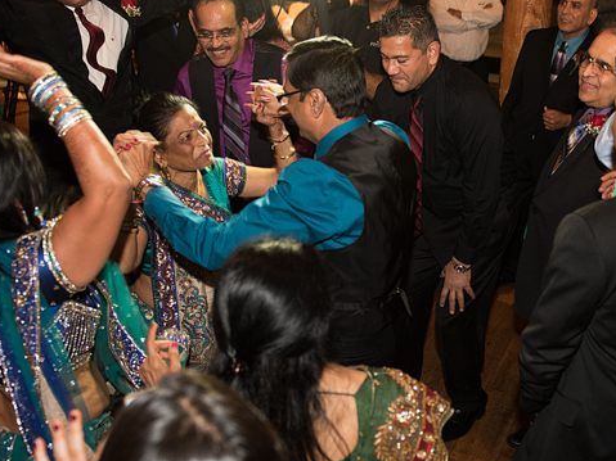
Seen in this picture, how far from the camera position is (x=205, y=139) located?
7.03 feet

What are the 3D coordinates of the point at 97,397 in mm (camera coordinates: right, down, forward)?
(-517, 417, 1768)

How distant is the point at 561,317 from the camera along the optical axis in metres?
1.50

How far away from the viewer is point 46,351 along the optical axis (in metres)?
1.57

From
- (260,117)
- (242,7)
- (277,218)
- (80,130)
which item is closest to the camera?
(80,130)

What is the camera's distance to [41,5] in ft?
9.78

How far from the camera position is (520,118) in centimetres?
366

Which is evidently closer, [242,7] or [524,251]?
[524,251]

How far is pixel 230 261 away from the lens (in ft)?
4.01

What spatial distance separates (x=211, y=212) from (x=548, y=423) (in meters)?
1.12

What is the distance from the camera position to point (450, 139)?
2578 mm

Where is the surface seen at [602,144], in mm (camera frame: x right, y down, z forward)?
(994, -294, 2233)

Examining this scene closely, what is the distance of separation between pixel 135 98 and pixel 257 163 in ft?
2.07

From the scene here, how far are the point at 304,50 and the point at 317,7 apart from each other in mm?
2001

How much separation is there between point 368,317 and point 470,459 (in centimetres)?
88

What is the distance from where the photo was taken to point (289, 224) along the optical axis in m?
1.90

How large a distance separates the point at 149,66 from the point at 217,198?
1932mm

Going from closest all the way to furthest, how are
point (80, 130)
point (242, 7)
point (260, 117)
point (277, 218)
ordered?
point (80, 130)
point (277, 218)
point (260, 117)
point (242, 7)

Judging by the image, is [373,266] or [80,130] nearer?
[80,130]

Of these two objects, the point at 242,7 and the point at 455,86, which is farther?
the point at 242,7

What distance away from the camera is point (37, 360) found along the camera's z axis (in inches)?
61.7

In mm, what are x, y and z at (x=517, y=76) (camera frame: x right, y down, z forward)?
(1141, -841, 3675)

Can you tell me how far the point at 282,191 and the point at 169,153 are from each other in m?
0.46
